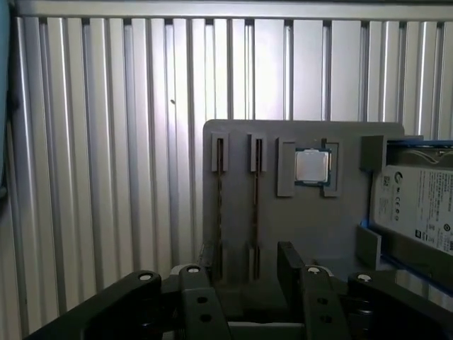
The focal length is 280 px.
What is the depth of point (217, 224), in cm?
28.3
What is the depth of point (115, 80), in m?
0.275
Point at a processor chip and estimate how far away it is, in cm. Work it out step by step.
Location: (312, 161)
Opposite edges: (312, 149), (312, 184)
Size in the image = 184 − 149 = 35 px
True size ≈ 3.5 cm
Depth = focal length × true size / size in the image = 280 × 3.5 / 35 = 28.0 cm
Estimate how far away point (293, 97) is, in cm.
28.4
